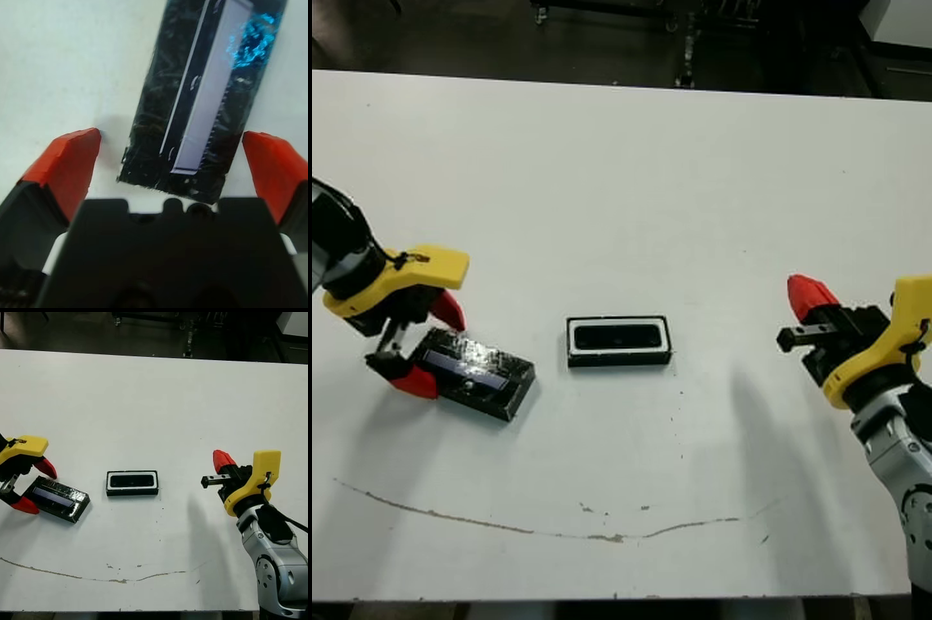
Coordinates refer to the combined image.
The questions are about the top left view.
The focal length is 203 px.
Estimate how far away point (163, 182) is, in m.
0.11
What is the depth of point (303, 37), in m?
0.13
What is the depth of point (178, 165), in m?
0.10
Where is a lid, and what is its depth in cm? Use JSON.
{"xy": [205, 93], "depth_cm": 10.0}
